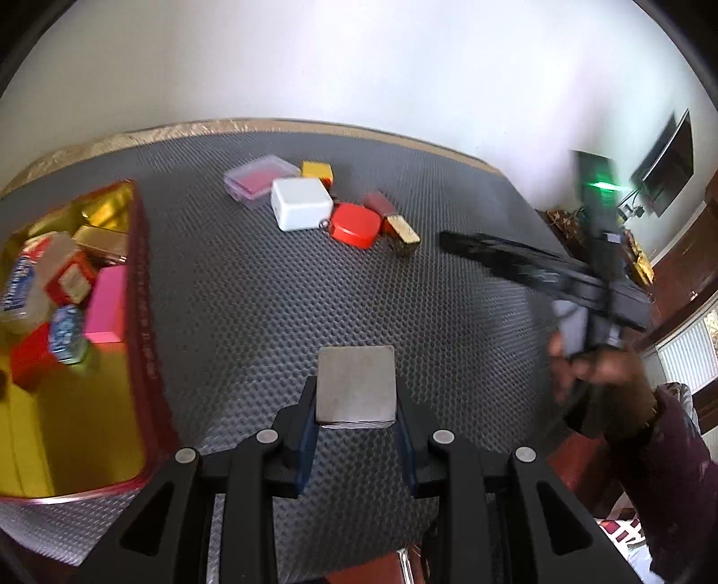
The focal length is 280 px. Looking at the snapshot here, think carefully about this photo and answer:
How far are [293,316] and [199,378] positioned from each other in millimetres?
80

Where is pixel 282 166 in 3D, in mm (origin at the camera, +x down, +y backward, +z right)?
(-152, -260, -77)

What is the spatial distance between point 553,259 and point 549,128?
723 millimetres

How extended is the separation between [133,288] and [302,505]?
170 mm

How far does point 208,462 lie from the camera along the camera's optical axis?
6.6 centimetres

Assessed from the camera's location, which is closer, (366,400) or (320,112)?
(366,400)

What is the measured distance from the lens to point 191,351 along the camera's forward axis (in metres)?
0.159

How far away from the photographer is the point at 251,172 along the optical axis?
0.242 m

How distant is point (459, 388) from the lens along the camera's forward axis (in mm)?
202

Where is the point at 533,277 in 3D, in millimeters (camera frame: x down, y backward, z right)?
(-18, -137, 106)

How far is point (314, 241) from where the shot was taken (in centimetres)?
24.1

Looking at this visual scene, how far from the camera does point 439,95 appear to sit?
0.416 m

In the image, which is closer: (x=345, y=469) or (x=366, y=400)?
(x=366, y=400)

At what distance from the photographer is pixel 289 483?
0.064 meters

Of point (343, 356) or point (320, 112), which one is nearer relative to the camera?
point (343, 356)

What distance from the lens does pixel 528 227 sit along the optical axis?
1.382ft

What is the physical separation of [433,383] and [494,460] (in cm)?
13.3
